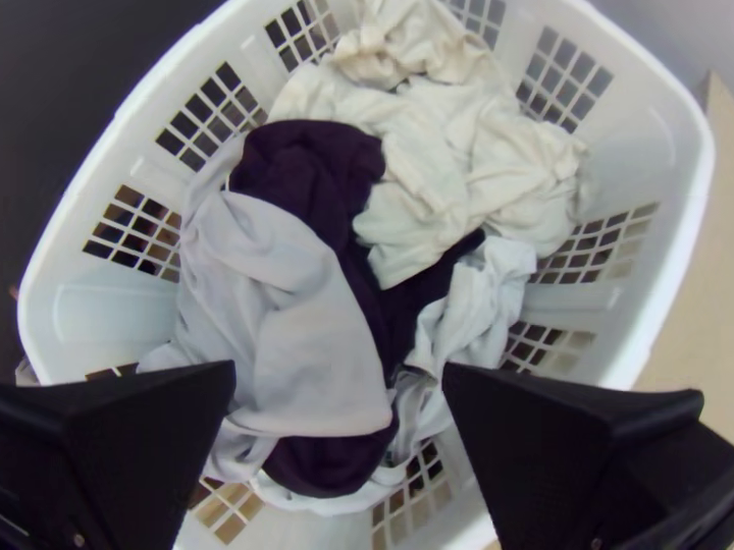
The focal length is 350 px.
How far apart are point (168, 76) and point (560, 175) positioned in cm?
36.1

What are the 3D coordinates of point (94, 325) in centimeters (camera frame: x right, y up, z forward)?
(-27.5, -5.1, 27.6)

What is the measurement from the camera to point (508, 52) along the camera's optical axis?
29.2 centimetres

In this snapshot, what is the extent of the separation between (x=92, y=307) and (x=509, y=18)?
504 mm

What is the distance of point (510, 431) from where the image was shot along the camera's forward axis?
7.2 cm

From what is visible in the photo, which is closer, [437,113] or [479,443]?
[479,443]

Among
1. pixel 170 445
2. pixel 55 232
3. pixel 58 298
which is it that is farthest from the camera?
pixel 58 298

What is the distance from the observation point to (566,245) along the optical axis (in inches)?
12.09

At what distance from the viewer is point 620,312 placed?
0.178 metres

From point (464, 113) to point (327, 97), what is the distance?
13.8 centimetres

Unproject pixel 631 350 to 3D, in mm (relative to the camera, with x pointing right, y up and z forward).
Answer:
(156, -43, 159)

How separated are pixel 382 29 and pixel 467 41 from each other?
8.9cm

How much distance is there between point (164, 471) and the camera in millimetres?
60

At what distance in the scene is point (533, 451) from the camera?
2.46 inches

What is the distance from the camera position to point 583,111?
11.01 inches

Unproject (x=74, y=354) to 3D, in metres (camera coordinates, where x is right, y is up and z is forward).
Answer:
(-0.280, -0.077, 0.247)

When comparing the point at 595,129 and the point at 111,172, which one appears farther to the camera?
the point at 595,129

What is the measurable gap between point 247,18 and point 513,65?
0.269 metres

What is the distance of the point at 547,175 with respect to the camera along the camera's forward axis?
0.296 meters

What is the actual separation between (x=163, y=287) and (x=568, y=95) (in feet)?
1.648

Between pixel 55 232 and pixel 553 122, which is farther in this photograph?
pixel 553 122

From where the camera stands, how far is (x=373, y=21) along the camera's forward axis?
0.907 ft

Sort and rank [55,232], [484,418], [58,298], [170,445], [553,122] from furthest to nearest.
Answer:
[553,122] > [58,298] > [55,232] > [484,418] > [170,445]
